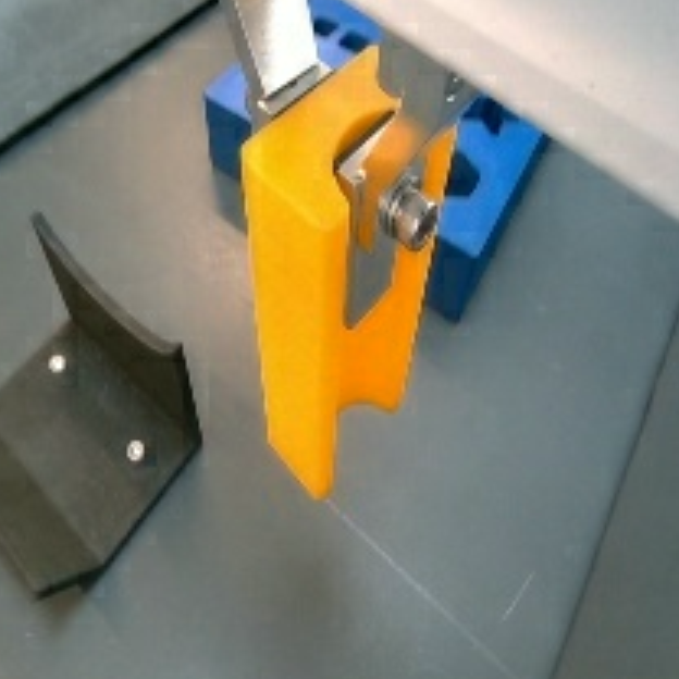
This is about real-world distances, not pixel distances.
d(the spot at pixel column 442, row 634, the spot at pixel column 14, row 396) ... 27 cm
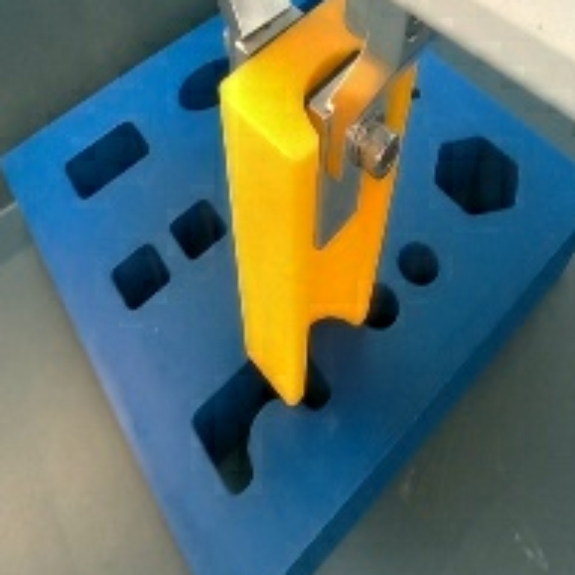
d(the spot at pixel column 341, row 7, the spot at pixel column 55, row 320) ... 22 cm
